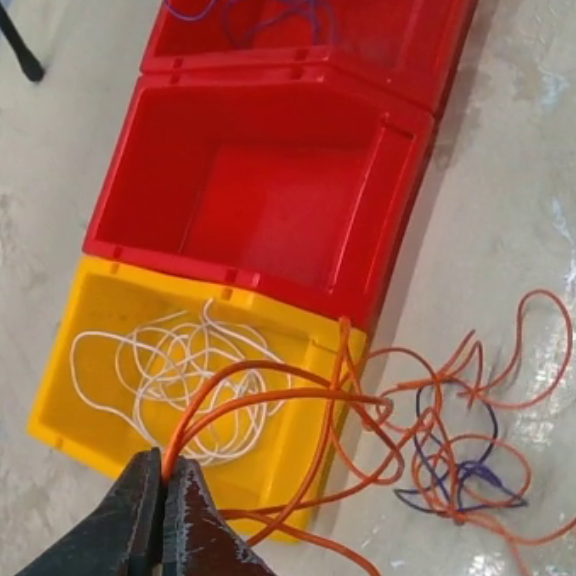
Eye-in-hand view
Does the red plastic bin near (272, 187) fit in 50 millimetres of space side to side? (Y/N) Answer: N
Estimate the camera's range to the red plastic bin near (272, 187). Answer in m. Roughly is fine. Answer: 0.44 metres
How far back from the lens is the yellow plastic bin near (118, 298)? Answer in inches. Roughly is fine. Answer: 17 inches
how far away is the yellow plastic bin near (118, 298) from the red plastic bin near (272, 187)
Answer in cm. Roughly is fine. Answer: 12 centimetres
